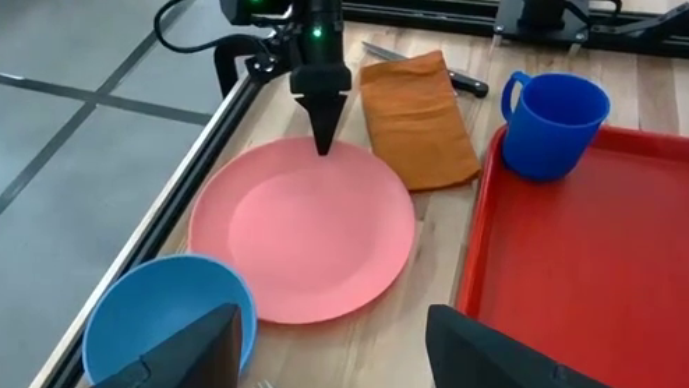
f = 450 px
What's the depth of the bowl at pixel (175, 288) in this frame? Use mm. 438 mm
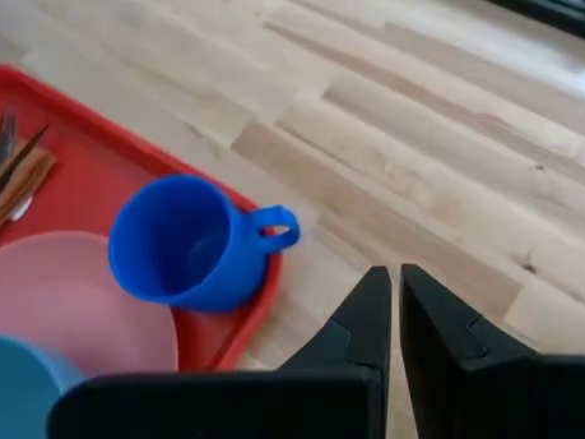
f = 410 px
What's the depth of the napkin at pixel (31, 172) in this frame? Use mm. 398 mm
